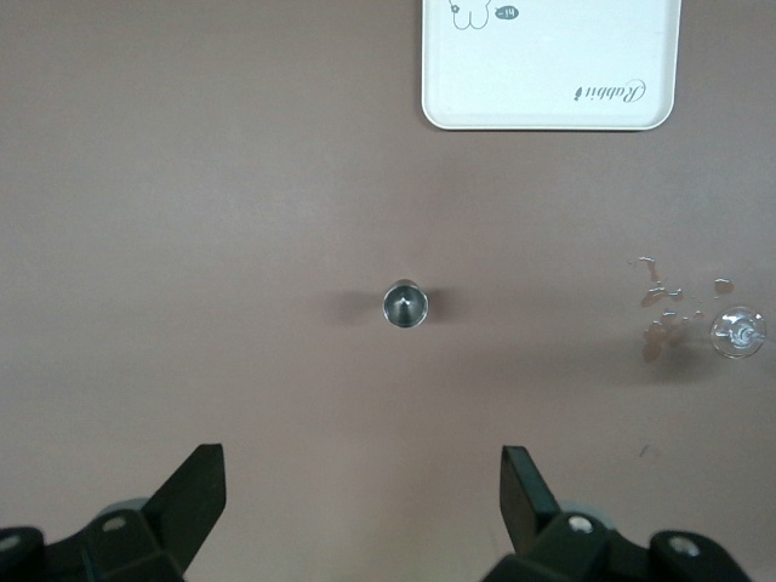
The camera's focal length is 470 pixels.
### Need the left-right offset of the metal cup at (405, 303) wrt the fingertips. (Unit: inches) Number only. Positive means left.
-1.0

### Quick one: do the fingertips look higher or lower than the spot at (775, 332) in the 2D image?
lower

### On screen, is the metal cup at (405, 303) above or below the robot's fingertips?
above

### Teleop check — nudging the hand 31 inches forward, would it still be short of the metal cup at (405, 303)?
no

